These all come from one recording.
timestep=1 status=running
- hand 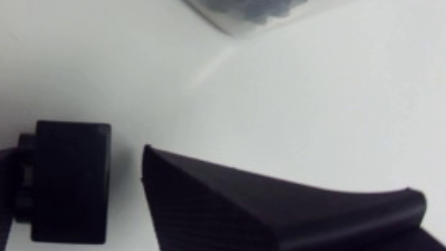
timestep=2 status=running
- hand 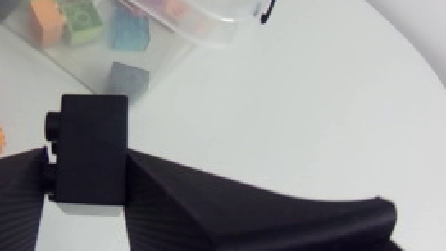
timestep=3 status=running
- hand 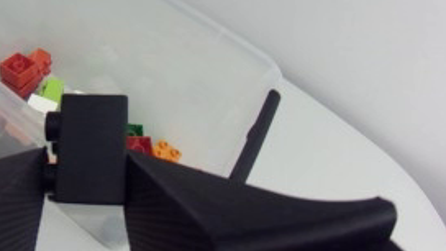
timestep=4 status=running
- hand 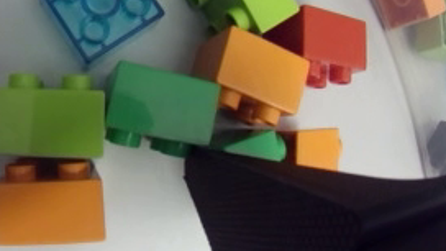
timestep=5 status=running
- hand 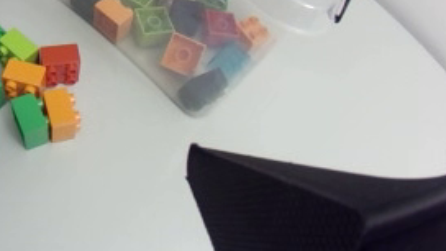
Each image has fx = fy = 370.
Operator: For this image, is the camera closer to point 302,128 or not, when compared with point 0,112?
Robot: No.
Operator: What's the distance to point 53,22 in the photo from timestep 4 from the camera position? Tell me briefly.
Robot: Roughly 4.7 inches from the viewpoint.
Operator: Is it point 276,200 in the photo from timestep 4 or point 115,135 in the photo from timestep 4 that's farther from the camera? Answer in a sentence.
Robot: Point 115,135 in the photo from timestep 4, it's more distant.
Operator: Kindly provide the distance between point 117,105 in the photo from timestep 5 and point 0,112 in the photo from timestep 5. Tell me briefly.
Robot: Close to 3.9 inches.
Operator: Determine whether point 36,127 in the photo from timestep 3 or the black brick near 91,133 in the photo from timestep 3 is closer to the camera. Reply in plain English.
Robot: The black brick near 91,133 in the photo from timestep 3, I think.
